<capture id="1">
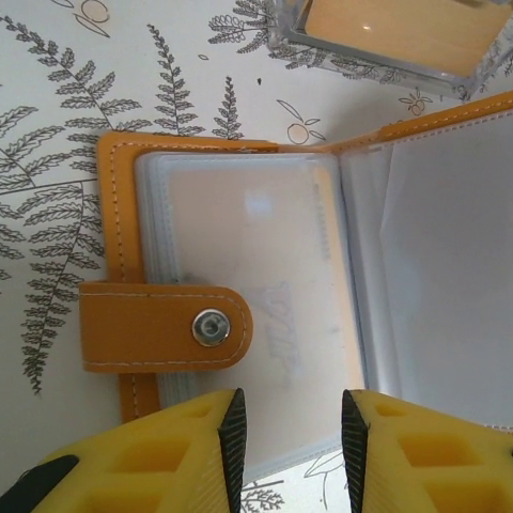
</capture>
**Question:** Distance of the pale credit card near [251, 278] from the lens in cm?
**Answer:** Somewhere near 12.3 centimeters.

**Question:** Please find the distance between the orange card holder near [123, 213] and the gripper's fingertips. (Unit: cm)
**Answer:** Looks like 6.9 centimeters.

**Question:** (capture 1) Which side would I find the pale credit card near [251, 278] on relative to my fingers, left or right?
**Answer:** Easy: left.

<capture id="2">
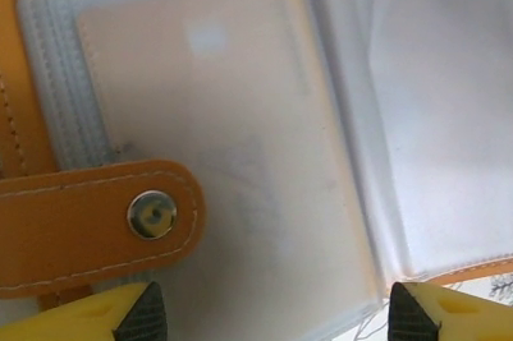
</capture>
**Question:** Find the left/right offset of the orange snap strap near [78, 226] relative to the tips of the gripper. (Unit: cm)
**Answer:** Close to 3.7 centimeters to the left.

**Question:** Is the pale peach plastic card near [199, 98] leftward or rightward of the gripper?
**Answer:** Should be left.

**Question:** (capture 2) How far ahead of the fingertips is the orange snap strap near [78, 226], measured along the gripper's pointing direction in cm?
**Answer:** 0.6 centimeters in the pointing direction.

